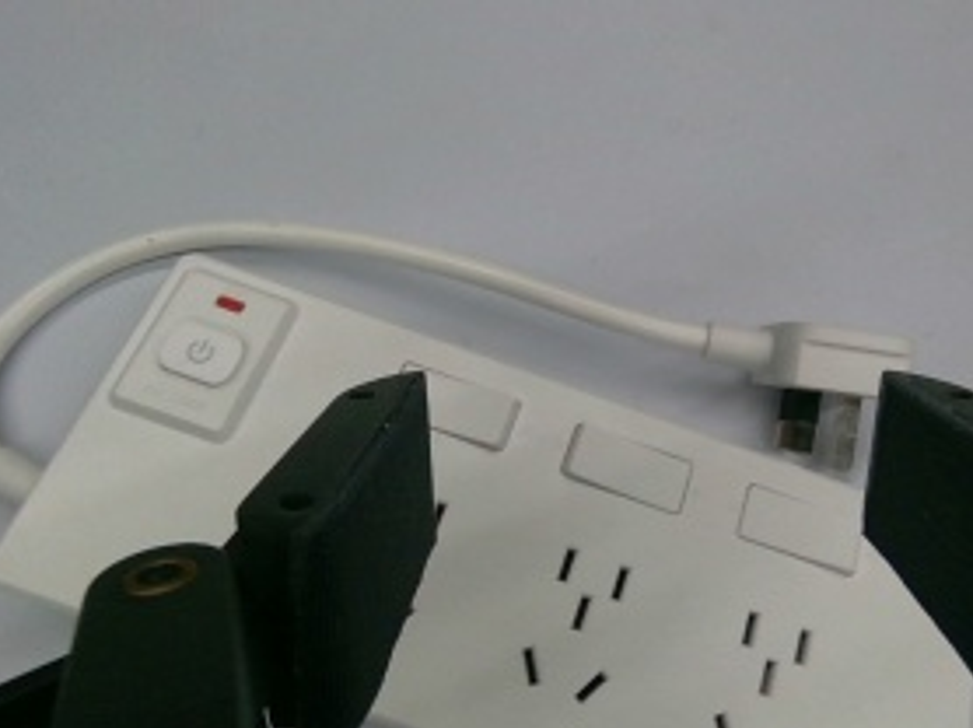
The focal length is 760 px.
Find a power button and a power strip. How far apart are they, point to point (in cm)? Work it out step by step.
Power button: pixel (201, 351), depth ≈ 17.4 cm
Power strip: pixel (670, 649), depth ≈ 16.8 cm
Gap across the image ≈ 12.6 cm
Depth gap = 17.4 − 16.8 = 0.6 cm
Distance = √(gap across the image² + depth gap²) = √(12.6² + 0.6²) = 12.6 cm
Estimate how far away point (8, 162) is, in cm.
21.0
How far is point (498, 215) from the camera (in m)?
0.227
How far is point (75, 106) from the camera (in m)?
0.218
